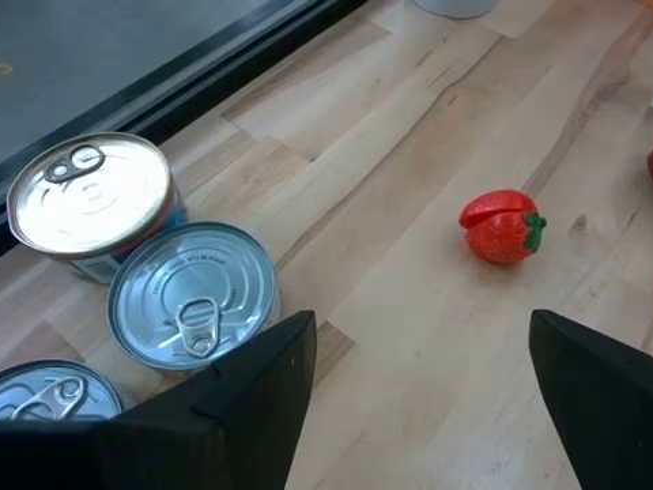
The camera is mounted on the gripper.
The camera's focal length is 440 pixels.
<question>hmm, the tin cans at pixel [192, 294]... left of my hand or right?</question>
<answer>left</answer>
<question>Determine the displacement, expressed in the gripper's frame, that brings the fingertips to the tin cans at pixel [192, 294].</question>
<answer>left 113 millimetres, down 46 millimetres and forward 112 millimetres</answer>
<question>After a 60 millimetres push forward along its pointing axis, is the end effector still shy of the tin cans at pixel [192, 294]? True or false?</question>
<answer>true</answer>
